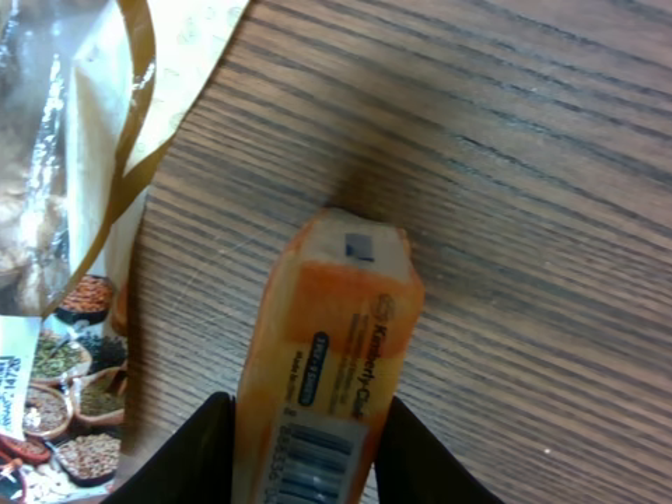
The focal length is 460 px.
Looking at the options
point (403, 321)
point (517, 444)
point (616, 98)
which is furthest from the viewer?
point (517, 444)

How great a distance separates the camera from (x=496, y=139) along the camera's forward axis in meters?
0.114

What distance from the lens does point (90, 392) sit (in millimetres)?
121

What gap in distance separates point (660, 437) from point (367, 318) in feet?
0.331

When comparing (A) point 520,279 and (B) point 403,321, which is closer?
(B) point 403,321

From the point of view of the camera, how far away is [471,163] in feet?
0.380

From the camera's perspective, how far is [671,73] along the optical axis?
106 mm

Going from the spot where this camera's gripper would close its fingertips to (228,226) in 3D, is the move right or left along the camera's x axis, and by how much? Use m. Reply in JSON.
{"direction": "left", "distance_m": 0.025}

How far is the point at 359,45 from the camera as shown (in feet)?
0.372

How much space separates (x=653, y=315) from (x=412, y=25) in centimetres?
9.4

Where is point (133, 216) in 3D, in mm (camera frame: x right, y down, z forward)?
(-58, -10, 126)

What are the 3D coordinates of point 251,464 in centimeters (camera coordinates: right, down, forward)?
(-1.5, 3.8, 8.0)

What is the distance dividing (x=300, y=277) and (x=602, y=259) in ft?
0.274

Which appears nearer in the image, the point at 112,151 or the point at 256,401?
the point at 256,401

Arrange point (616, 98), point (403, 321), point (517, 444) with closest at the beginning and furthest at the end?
point (403, 321) < point (616, 98) < point (517, 444)

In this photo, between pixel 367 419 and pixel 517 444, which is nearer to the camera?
pixel 367 419

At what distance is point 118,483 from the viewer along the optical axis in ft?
0.496

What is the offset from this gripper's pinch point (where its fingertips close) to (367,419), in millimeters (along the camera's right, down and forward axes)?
(11, -6, -16)

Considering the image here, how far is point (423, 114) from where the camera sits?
0.115m

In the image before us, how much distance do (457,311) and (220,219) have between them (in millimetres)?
70

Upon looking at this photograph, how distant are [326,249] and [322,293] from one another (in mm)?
10

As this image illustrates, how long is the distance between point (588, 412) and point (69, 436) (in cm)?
14.2

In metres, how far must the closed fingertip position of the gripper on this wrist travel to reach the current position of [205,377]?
0.056

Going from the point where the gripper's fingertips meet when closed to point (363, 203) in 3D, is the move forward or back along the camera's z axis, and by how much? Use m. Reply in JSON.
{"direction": "forward", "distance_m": 0.027}

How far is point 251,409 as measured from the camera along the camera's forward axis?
80 millimetres

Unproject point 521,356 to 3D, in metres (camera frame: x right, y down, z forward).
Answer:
(0.049, 0.028, 0.124)

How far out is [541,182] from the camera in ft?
0.376
